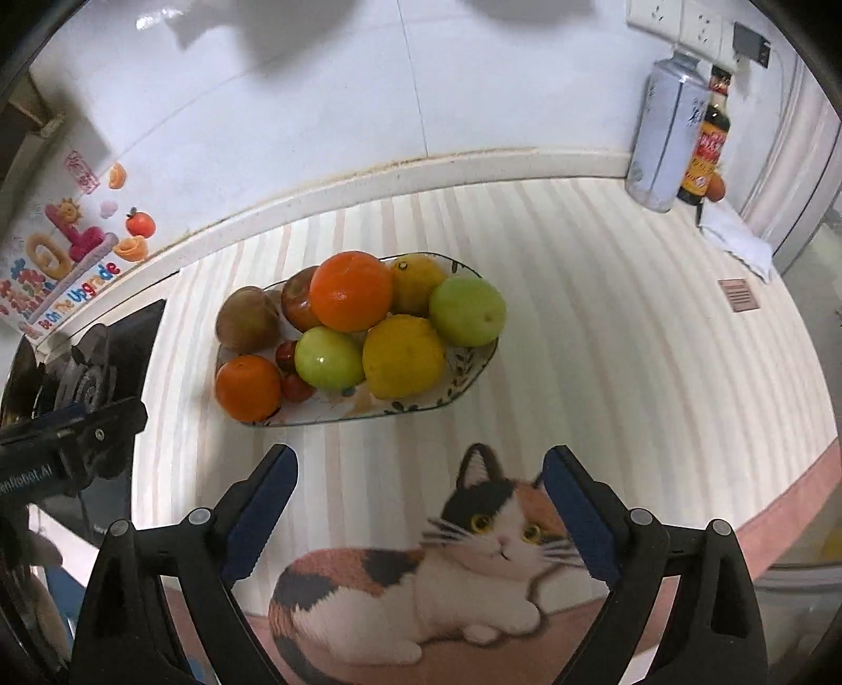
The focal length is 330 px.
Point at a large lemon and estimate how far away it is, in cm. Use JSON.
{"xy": [401, 350], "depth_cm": 22.7}
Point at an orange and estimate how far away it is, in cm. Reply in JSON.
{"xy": [352, 286], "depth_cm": 22.4}
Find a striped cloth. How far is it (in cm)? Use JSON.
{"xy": [685, 403], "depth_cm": 22.9}
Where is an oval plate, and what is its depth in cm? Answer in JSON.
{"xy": [466, 362], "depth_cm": 26.8}
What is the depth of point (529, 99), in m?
0.28
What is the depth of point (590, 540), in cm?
7.4
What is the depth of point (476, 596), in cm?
19.7
